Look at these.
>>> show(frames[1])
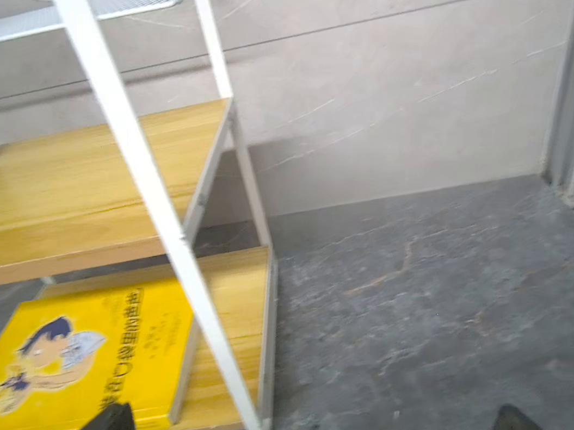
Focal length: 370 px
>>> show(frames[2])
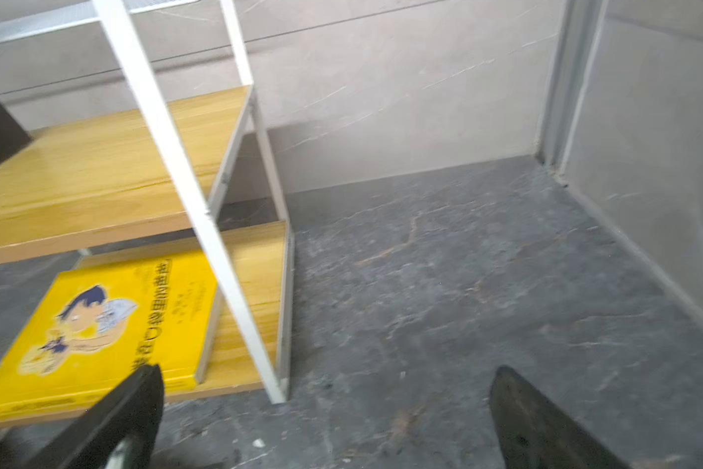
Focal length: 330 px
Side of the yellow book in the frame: left.
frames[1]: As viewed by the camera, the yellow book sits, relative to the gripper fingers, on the left.
